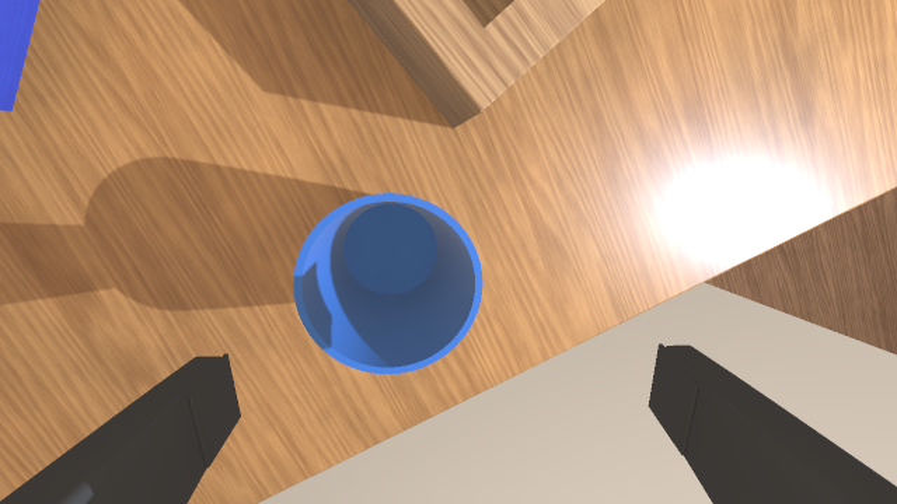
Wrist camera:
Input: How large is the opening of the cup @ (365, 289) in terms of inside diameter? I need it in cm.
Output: 5 cm
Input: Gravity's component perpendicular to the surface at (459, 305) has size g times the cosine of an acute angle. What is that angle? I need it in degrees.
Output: 86°
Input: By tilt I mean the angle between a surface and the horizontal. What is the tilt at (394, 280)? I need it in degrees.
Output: 0°
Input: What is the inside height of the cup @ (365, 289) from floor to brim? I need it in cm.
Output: 6 cm
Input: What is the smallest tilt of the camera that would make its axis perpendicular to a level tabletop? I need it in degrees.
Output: 13°
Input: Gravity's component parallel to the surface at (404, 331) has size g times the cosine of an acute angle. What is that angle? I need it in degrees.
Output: 6°
